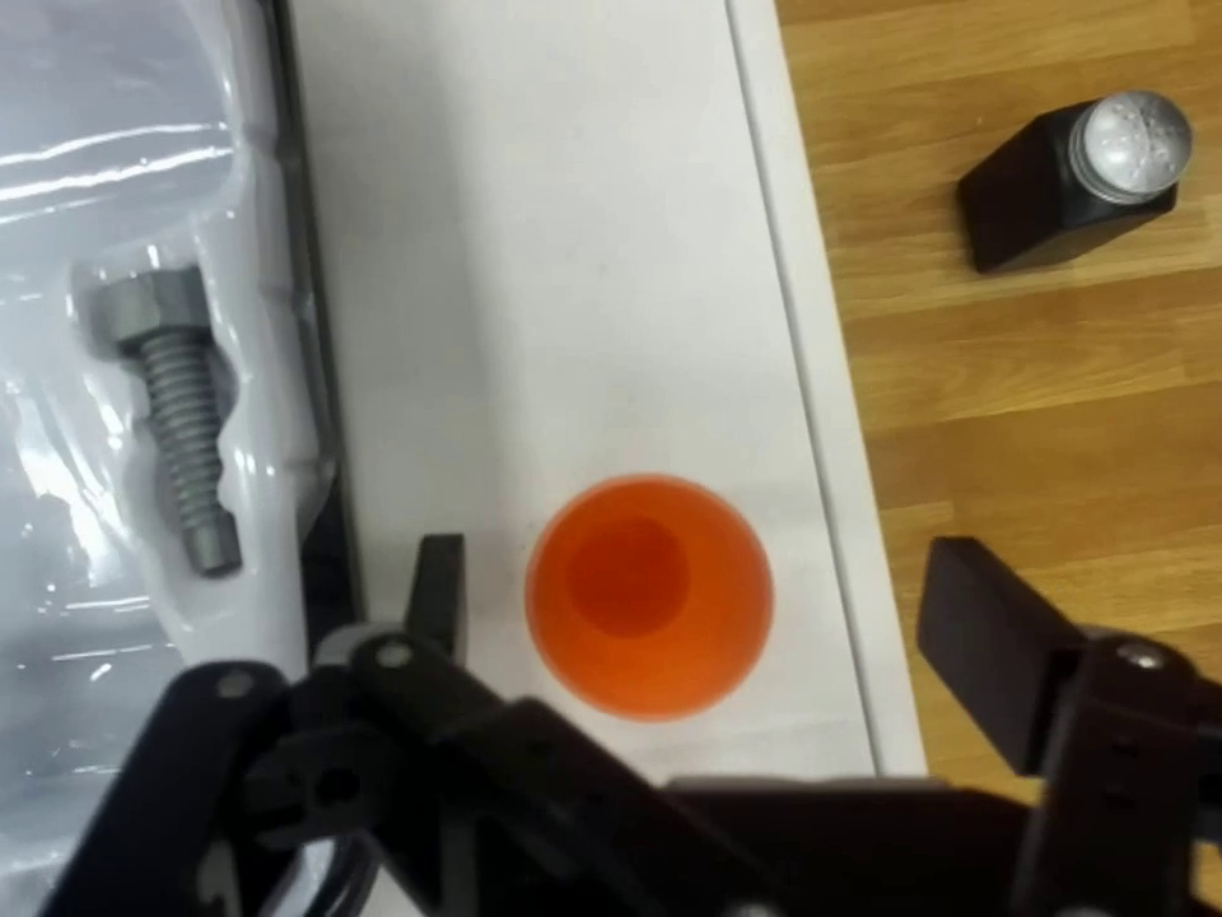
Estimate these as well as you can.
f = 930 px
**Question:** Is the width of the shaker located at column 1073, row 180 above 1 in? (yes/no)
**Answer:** yes

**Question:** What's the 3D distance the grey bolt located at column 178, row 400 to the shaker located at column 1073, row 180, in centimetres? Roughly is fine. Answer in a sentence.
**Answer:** The straight-line distance between the grey bolt located at column 178, row 400 and the shaker located at column 1073, row 180 is 25 cm.

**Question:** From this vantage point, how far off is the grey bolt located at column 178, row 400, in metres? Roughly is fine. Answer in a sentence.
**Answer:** The grey bolt located at column 178, row 400 sits 0.16 m from the camera.

